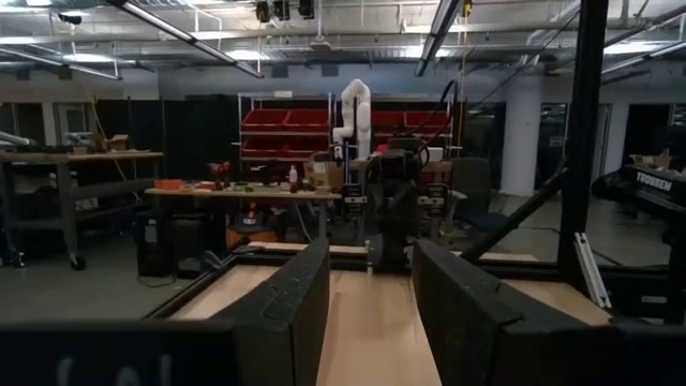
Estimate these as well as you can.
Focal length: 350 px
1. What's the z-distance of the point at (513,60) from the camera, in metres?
Approximately 4.903 m.
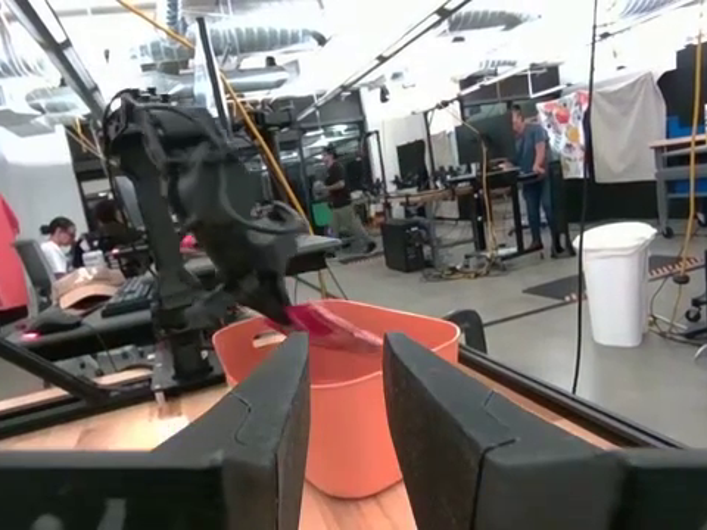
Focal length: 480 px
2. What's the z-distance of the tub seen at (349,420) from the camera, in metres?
Approximately 0.401 m.
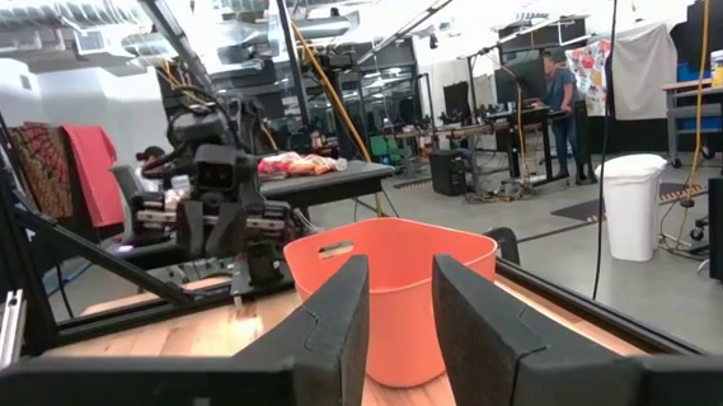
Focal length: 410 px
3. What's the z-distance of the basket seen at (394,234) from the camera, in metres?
Approximately 0.653 m.
